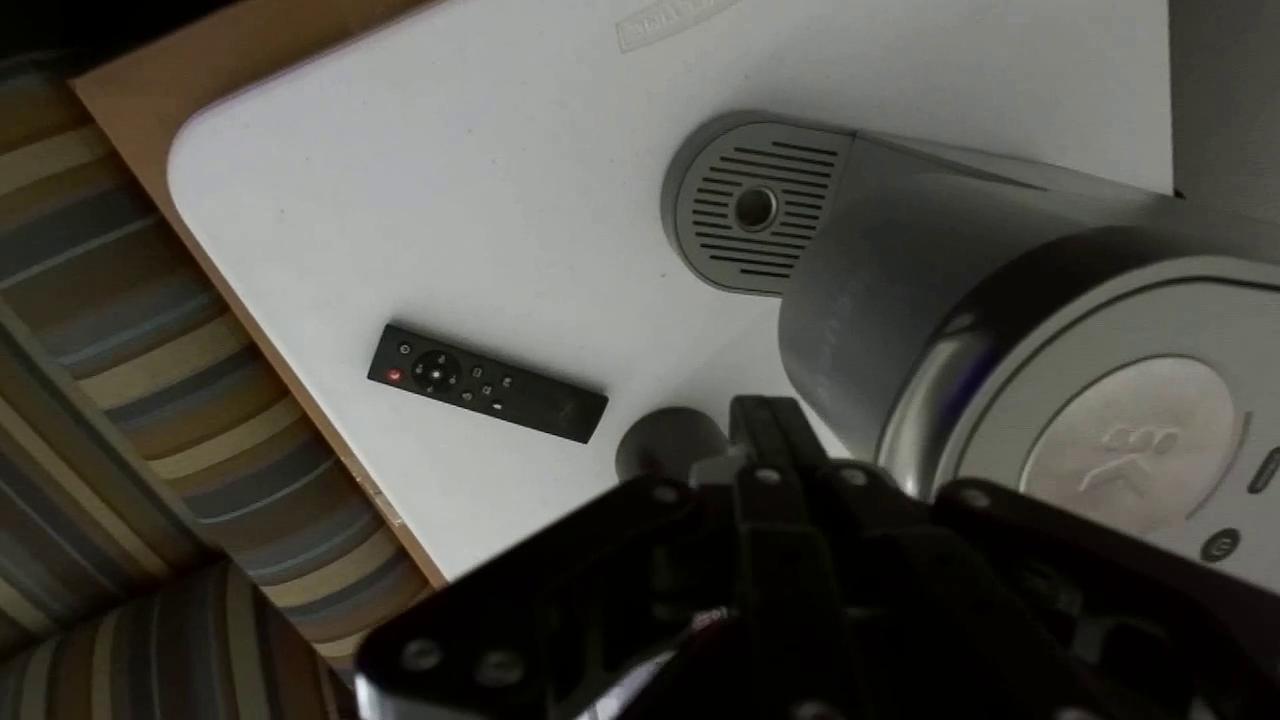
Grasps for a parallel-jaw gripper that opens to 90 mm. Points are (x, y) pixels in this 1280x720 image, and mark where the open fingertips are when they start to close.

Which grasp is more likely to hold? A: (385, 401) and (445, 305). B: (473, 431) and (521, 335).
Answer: B

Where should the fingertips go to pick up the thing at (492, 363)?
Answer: [[477, 420], [509, 344]]

